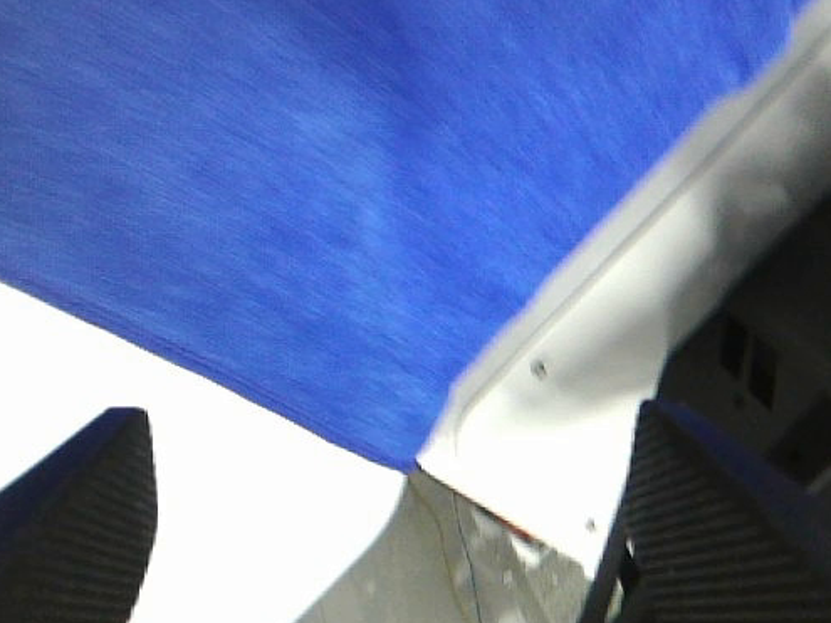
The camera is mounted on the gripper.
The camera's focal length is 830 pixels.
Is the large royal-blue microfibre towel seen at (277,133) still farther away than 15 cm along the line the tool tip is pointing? no
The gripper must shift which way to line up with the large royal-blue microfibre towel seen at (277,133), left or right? left
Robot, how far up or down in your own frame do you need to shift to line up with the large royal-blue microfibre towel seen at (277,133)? 2.9 cm up
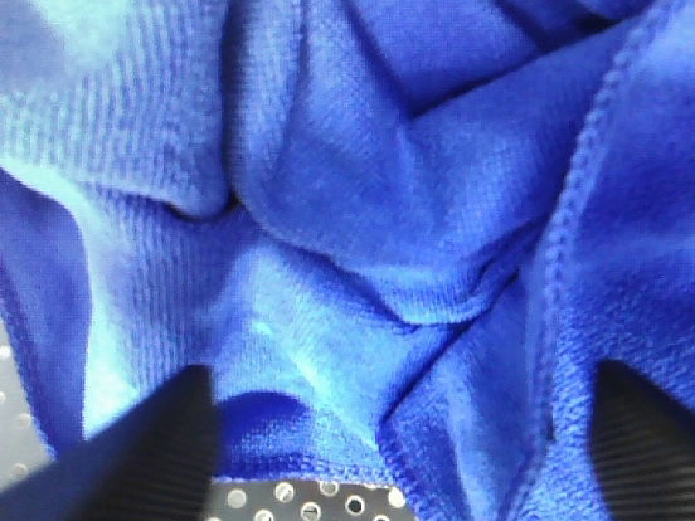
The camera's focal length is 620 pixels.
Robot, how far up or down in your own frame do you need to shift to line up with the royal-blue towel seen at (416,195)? 4.1 cm up
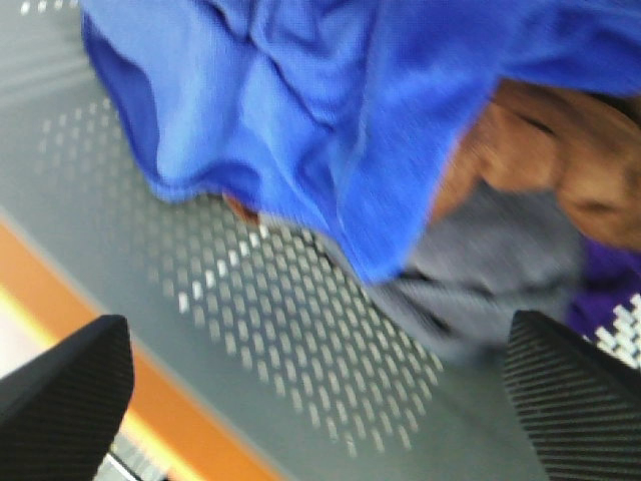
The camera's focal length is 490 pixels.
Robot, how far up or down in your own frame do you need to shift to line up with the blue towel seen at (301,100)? 4.2 cm up
